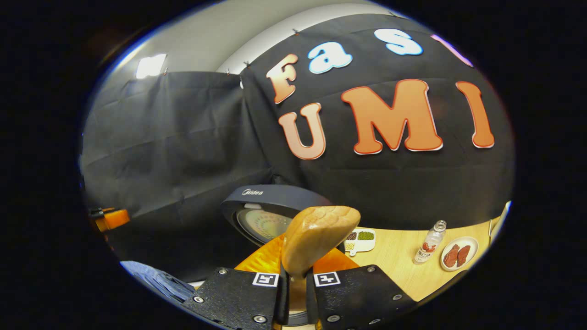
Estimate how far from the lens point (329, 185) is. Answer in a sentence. The distance from the camera to point (329, 185) is 0.703 m.
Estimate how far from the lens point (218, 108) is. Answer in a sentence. The distance from the camera to point (218, 108) is 0.891 m.
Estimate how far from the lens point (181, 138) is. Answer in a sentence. The distance from the camera to point (181, 138) is 0.693 m.
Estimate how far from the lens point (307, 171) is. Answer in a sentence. The distance from the camera to point (307, 171) is 0.779 m.
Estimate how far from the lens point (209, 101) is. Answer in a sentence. The distance from the camera to point (209, 101) is 0.841 m.
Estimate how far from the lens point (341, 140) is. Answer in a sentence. The distance from the camera to point (341, 140) is 0.603 m.
